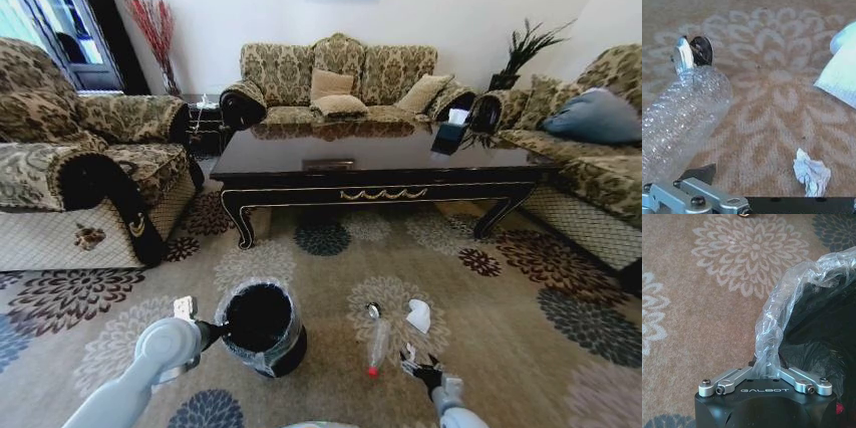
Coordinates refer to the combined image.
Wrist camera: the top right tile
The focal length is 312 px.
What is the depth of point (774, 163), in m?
0.29
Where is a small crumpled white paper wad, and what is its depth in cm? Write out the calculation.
Position in the image: (811, 172)
Endpoints: (793, 165), (826, 186)
Apparent size = sqrt((826 - 793)^2 + (186 - 165)^2) = 39 px
Physical size: about 3.5 cm
Distance from the camera = focal length * physical size / apparent size = 312 * 3.5 / 39 = 28.0 cm
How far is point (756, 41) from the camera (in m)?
0.47
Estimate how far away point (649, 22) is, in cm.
52.7
